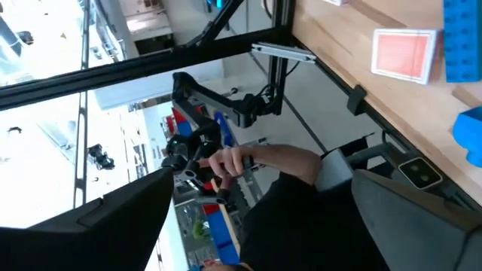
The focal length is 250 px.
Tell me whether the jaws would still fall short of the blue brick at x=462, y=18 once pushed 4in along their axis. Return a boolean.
true
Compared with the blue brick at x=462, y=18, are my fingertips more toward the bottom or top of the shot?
bottom
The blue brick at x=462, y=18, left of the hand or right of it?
right
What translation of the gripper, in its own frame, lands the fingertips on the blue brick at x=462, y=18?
right by 9.0in / up by 3.3in / forward by 7.8in
